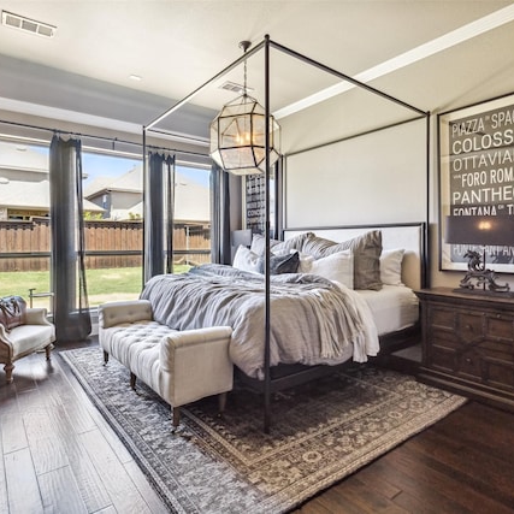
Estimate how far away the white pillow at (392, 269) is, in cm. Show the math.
Edge pixels: (392, 250), (392, 285)
Real span ≈ 36.9 cm
Span in pixels = 285 − 250 = 35 px
Focal length ≈ 350 px
Depth = focal length × real span ÷ span in pixels = 350 × 36.9 ÷ 35 = 369.0 cm
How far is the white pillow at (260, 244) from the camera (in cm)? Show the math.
Edge pixels: (252, 234), (280, 243)
Real span ≈ 37.4 cm
Span in pixels = √((280 − 252)² + (243 − 234)²) = 29 px
Depth = focal length × real span ÷ span in pixels = 350 × 37.4 ÷ 29 = 451.4 cm
